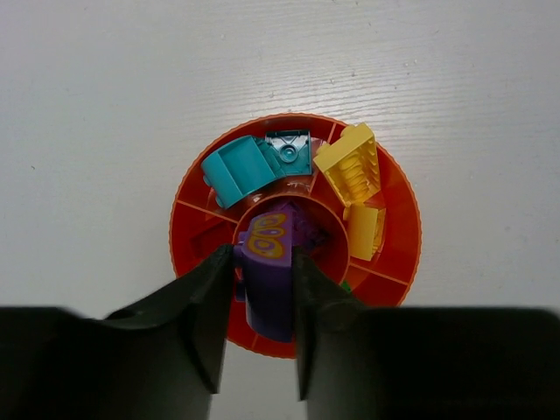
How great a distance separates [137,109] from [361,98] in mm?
189

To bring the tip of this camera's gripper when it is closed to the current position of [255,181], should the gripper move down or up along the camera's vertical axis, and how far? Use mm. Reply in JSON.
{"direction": "up", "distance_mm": 36}

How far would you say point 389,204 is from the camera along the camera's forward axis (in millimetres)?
222

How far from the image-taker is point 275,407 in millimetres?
321

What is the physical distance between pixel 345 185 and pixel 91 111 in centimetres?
23.3

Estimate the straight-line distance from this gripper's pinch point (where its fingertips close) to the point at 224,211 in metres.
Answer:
0.075

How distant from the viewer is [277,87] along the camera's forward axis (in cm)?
28.3

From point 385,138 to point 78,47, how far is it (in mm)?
272

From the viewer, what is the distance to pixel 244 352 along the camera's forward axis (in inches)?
12.44

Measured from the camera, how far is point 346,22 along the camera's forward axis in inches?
10.68

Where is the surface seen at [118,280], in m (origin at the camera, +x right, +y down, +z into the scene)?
(-0.144, 0.062, 0.318)

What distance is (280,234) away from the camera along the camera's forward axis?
14.6cm

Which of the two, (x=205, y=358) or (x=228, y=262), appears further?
(x=228, y=262)

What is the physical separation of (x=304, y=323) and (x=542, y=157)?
30.1 centimetres

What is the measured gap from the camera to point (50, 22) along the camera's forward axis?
0.291 metres

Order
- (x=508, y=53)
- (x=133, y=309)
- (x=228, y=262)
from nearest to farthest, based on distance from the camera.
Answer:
(x=133, y=309) < (x=228, y=262) < (x=508, y=53)

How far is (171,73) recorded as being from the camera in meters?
0.288

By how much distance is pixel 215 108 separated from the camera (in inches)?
11.38

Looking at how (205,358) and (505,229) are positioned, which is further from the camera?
(505,229)

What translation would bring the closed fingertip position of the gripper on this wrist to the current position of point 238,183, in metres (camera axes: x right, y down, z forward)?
(-0.015, -0.035, 0.055)

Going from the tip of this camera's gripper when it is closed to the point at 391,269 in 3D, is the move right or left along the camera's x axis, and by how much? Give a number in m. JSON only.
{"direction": "right", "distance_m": 0.079}

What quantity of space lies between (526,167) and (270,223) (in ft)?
0.791

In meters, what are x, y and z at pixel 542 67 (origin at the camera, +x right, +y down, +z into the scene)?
(0.208, -0.113, 0.264)

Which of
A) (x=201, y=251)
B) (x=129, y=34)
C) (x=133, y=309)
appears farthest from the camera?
(x=129, y=34)

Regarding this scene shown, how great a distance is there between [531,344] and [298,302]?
0.057 meters

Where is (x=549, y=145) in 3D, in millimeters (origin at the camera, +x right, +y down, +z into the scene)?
(220, -54, 271)

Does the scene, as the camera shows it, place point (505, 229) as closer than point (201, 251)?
No
